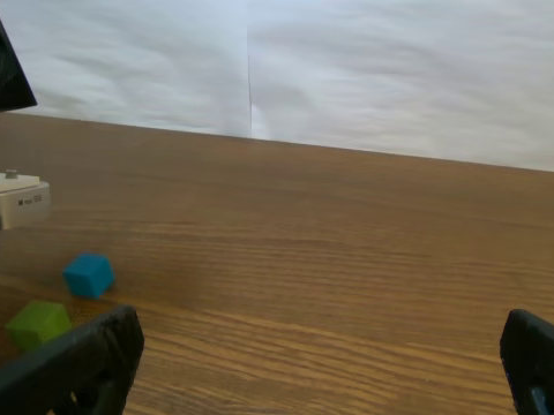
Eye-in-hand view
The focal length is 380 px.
<question>If the photo were rotated 180 degrees, which side would the blue cube near (88, 272) end up on, left or right?</question>
<answer>right</answer>
<question>Seen from the wrist camera, should the robot steer its gripper left or right to retreat from the small green cube near (39, 322)?</question>
<answer>right</answer>
<question>Is the pixel column number of the blue cube near (88, 272) higher than that of the image's centre column?</question>
<answer>no</answer>
